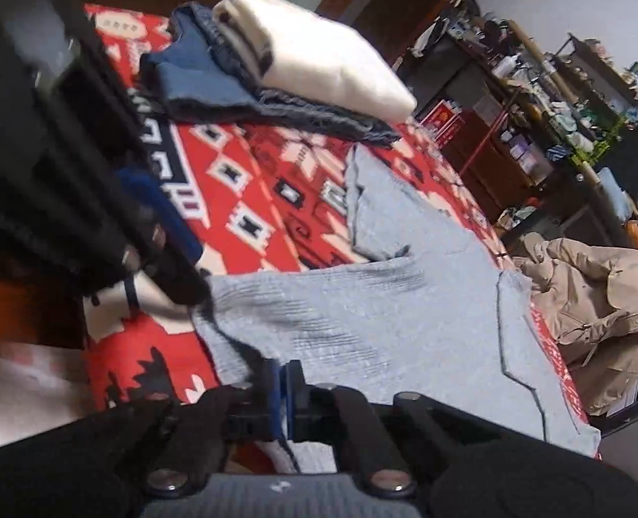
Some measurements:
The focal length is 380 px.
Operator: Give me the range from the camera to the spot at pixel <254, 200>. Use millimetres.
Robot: Roughly 250 mm.
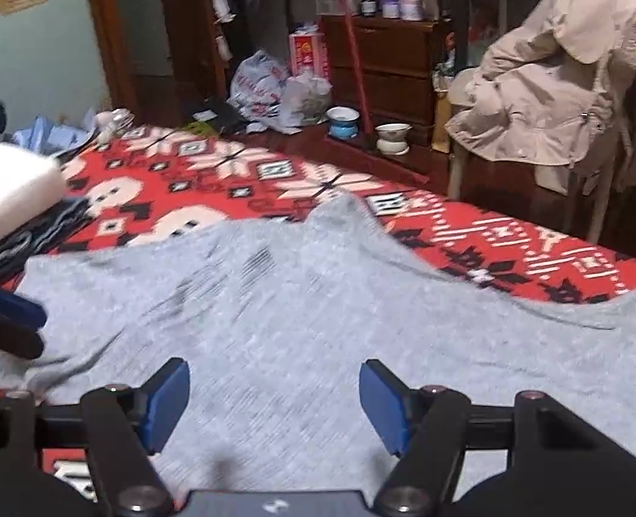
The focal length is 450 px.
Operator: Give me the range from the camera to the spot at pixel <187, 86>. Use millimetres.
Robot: Roughly 2541 mm.
